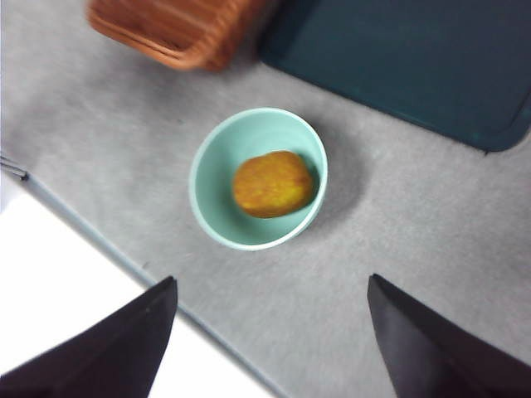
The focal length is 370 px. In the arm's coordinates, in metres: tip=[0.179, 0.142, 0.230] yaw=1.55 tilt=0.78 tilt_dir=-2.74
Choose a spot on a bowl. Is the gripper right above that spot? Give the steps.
Bowl: at (257, 132)
Going straight down, the gripper lands at: (365, 310)
Gap right in the image ≈ -0.079 m
Gap up in the image ≈ 0.154 m
Image right, in the arm's axes = (cos(yaw), sin(yaw)) = (cos(1.55), sin(1.55)) = (0.021, 1.000)
Image up, in the arm's axes = (-sin(yaw), cos(yaw)) = (-1.000, 0.021)
Move = gap right * image right + gap up * image up = -0.079 * (0.021, 1.000) + 0.154 * (-1.000, 0.021) = (-0.156, -0.076) m
New position = tip + move = (0.179, 0.142) + (-0.156, -0.076) = (0.023, 0.066) m
Length of the move = sqrt((-0.156)^2 + (-0.076)^2) = 0.174 m
Lined up (within 0.02 m)? 0.174 >= 0.02, so no
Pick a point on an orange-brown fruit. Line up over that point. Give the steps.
Orange-brown fruit: at (271, 182)
Going straight down, the gripper lands at: (365, 310)
Gap right in the image ≈ -0.062 m
Gap up in the image ≈ 0.100 m
Image right, in the arm's axes = (cos(yaw), sin(yaw)) = (cos(1.55), sin(1.55)) = (0.021, 1.000)
Image up, in the arm's axes = (-sin(yaw), cos(yaw)) = (-1.000, 0.021)
Move = gap right * image right + gap up * image up = -0.062 * (0.021, 1.000) + 0.100 * (-1.000, 0.021) = (-0.101, -0.060) m
New position = tip + move = (0.179, 0.142) + (-0.101, -0.060) = (0.078, 0.082) m
Length of the move = sqrt((-0.101)^2 + (-0.060)^2) = 0.117 m
Lined up before moving (within 0.02 m)? 0.117 >= 0.02, so no
